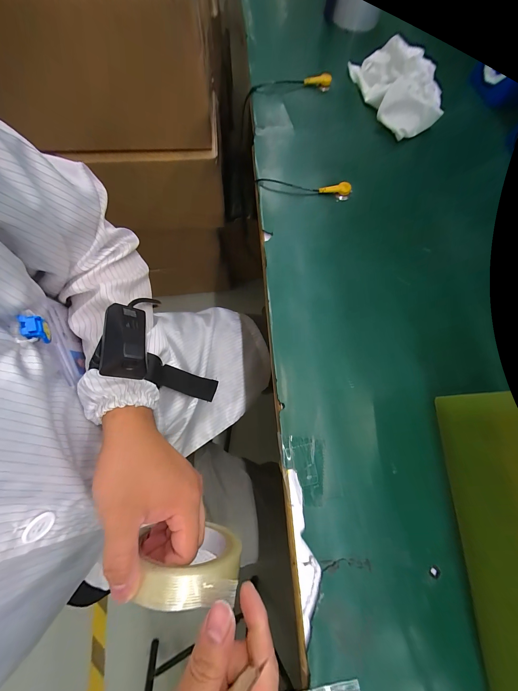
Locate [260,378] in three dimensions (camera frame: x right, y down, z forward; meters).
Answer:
(0.002, 0.059, 0.446)

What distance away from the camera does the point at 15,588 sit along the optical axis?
18.1 cm

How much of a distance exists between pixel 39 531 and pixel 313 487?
22.0cm

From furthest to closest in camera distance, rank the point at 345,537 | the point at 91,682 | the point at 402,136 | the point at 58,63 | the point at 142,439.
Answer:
the point at 91,682 > the point at 58,63 > the point at 402,136 > the point at 345,537 > the point at 142,439

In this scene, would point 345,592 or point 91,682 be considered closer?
point 345,592

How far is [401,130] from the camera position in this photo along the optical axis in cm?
33.8

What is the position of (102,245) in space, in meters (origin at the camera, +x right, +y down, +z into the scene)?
(-0.161, -0.103, 0.258)

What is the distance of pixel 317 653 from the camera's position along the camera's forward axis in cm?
20.7

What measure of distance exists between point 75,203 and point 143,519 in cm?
26.2

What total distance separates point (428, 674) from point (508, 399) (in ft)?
0.777

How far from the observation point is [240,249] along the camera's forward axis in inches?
30.69

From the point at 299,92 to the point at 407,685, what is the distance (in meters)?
0.686

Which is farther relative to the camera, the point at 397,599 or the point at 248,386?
the point at 248,386

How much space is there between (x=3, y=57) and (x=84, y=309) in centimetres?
80.4

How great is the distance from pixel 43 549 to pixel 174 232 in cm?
71.0

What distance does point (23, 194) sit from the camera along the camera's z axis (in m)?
0.175

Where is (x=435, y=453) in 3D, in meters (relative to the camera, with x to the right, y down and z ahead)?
(0.181, 0.110, 0.257)

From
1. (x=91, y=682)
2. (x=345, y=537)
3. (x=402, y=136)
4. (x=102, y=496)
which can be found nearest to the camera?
(x=102, y=496)

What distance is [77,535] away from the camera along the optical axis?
224 millimetres

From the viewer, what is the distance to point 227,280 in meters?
0.955

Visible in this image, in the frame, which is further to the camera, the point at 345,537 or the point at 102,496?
the point at 345,537

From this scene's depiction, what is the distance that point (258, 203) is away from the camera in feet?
1.077

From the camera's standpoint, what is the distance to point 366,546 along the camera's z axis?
0.230 metres
